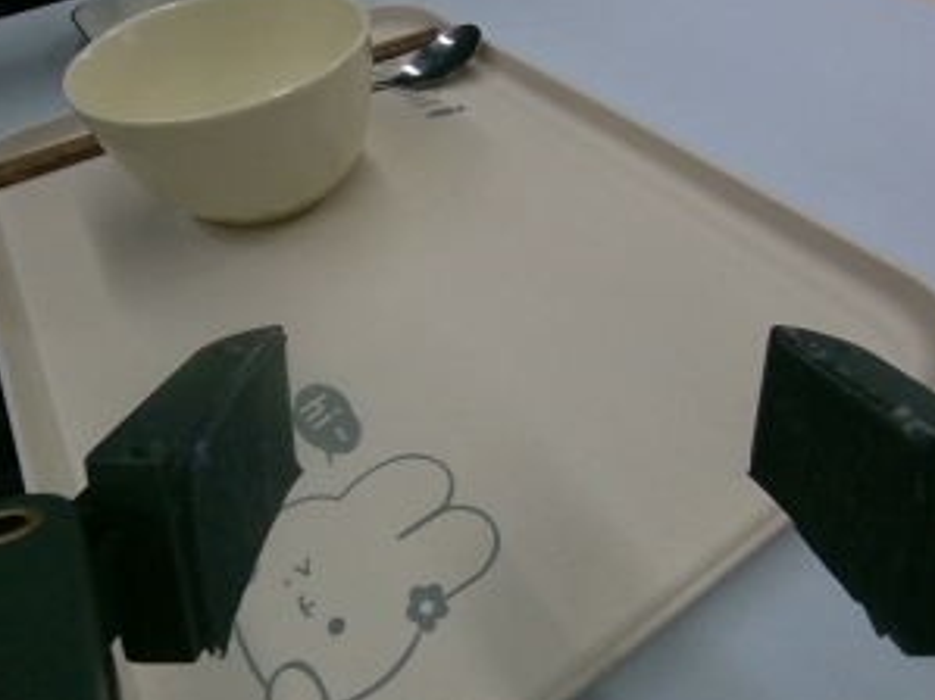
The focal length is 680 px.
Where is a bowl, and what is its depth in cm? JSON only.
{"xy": [217, 89], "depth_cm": 32.3}
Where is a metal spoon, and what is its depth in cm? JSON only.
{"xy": [448, 51], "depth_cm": 36.2}
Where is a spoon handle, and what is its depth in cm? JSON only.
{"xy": [51, 157], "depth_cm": 34.5}
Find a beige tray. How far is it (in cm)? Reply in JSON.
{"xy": [530, 289], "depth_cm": 25.2}
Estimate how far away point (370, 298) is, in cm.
25.8
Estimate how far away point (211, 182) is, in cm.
25.7
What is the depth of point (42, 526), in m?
0.063
